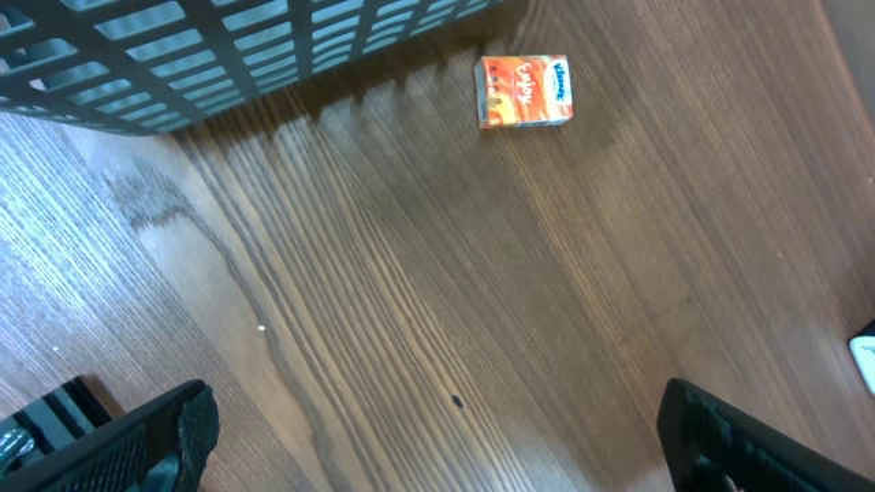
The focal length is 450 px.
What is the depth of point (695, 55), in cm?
41.3
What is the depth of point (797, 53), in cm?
44.0
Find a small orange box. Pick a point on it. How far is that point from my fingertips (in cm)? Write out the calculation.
Where the fingertips would meet: at (433, 404), depth ≈ 9.5 cm
Small orange box: at (524, 82), depth ≈ 34.6 cm
Ahead = object depth − fingertip depth = 34.6 − 9.5 = 25.1 cm
Right of the fingertips ≈ 6.8 cm
Down from the fingertips ≈ -16.2 cm
Total distance = √(ahead² + right² + down²) = √(25.1² + 6.8² + (-16.2)²) = 30.6 cm
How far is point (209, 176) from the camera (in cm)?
32.3
